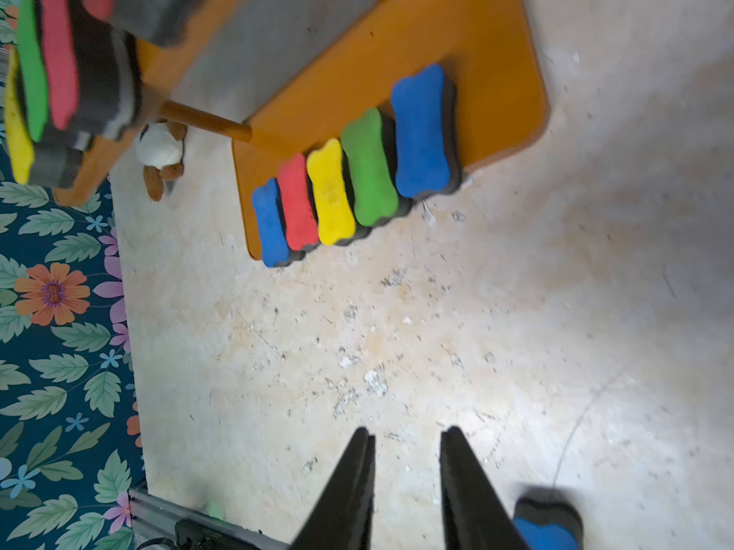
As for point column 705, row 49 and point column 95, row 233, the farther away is point column 95, row 233.
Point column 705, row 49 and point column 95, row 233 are 89.0 cm apart.
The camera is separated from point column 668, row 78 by 12.9 cm.
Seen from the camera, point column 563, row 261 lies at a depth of 16.2 cm.
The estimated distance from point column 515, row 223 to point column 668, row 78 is 9.1 cm.
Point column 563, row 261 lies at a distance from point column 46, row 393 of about 80.4 cm.
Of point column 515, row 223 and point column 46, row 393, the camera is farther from point column 46, row 393.
